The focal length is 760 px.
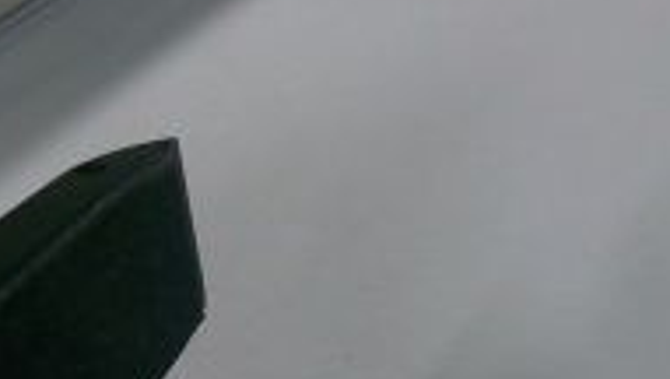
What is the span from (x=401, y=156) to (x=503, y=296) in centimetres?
4.2

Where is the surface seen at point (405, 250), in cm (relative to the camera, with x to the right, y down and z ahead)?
(1.5, 1.3, 16.0)

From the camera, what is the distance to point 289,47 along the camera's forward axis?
0.200 metres

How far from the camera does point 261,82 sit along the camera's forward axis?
0.639 feet

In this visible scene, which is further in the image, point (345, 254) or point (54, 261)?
point (345, 254)

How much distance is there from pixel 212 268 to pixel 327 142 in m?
0.039

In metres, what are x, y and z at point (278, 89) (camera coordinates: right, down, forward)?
(-0.013, -0.024, 0.192)

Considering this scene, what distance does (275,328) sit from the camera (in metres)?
0.157

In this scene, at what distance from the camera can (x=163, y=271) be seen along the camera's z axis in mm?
93

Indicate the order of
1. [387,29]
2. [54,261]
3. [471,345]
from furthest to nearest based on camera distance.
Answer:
[387,29] → [471,345] → [54,261]

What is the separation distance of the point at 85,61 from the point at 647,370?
15.7cm

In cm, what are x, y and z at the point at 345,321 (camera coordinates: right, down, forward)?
(0.3, 2.6, 15.4)

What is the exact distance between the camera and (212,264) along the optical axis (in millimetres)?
168

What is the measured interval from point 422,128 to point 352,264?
1.50 inches

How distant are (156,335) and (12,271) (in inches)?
0.87

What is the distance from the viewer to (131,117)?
19.6 centimetres

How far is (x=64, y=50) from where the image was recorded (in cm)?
21.3

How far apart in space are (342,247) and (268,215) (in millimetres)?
19

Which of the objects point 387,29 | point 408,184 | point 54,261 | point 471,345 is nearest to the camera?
point 54,261

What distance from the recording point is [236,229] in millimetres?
172

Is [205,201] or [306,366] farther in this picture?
[205,201]

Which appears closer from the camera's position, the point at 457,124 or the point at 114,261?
the point at 114,261

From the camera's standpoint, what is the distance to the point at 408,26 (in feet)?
0.643
